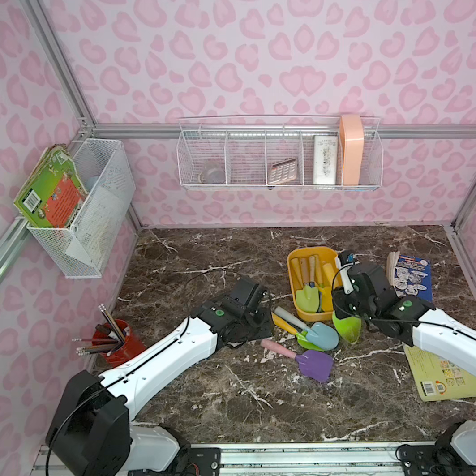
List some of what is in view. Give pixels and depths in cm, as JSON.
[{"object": "white box on shelf", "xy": [325, 147], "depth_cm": 93.7}, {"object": "small calculator on shelf", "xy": [285, 170], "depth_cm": 95.5}, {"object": "pink box on shelf", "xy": [352, 136], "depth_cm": 82.8}, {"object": "green red book in basket", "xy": [53, 193], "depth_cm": 73.5}]
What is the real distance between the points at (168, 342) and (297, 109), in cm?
72.9
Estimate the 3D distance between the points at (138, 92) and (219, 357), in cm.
75.2
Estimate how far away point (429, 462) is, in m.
0.75
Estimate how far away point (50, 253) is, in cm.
75.0
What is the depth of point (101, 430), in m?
0.41
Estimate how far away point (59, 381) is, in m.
0.85
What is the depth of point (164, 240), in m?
1.20
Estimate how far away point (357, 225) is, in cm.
124.9
